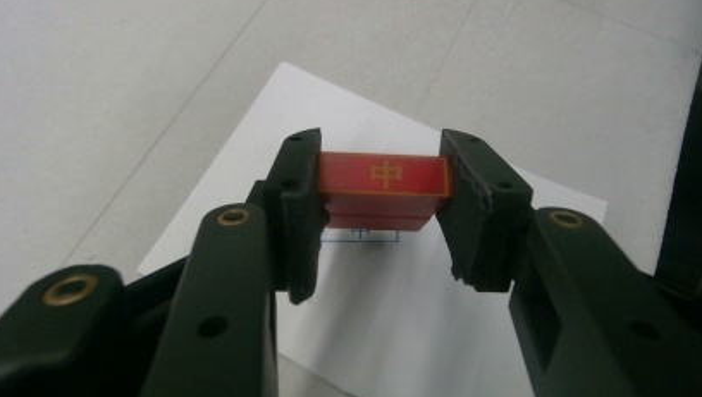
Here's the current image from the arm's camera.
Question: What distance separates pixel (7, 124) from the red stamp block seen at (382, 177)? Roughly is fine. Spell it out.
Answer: One hundred seventy millimetres

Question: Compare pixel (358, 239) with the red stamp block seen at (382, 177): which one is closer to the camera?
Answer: The red stamp block seen at (382, 177)

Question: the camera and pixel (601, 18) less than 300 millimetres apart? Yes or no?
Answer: Yes

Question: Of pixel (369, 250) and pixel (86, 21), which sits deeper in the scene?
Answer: Pixel (86, 21)

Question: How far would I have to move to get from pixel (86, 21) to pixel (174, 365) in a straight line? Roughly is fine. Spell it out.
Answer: One hundred ninety-nine millimetres

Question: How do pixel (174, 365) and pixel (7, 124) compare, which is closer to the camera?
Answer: Pixel (174, 365)

